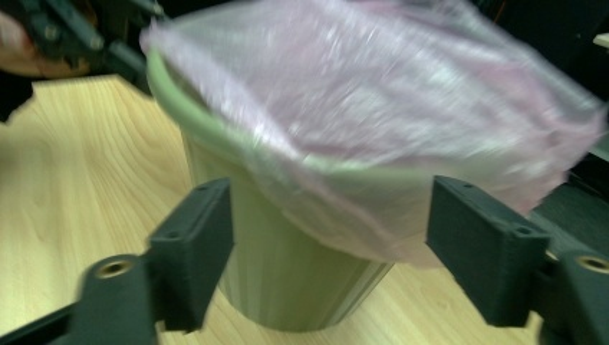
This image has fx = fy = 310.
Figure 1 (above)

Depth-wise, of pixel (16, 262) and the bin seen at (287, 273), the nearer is the bin seen at (287, 273).
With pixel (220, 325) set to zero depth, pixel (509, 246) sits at -18.6 centimetres.
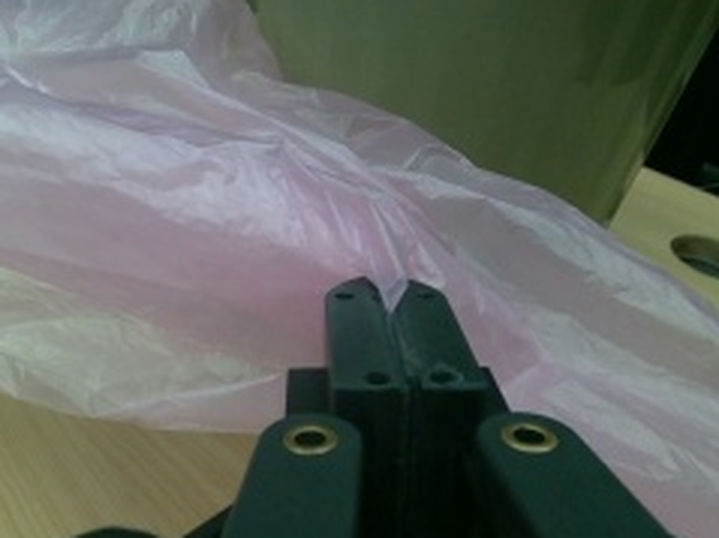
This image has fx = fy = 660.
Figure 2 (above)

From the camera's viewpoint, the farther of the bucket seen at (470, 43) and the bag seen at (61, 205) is the bucket.
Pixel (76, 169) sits 12.4 centimetres from the camera.
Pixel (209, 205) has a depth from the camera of 12.4 centimetres.
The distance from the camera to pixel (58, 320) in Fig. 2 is 13.6 centimetres.
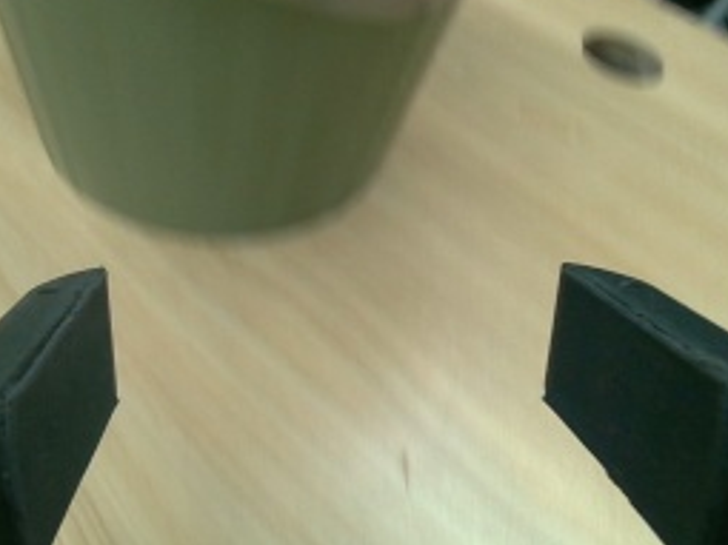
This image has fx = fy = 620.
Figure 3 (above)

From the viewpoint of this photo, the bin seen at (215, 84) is 17.9 centimetres away.
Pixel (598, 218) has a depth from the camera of 29.8 centimetres.
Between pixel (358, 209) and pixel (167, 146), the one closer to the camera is pixel (167, 146).
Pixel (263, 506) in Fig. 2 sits 5.8 centimetres from the camera.
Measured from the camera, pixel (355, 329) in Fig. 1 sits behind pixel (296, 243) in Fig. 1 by 9.5 centimetres.
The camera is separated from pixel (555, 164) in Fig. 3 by 31.6 centimetres.
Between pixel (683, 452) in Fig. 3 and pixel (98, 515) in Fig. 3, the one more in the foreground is pixel (683, 452) in Fig. 3.
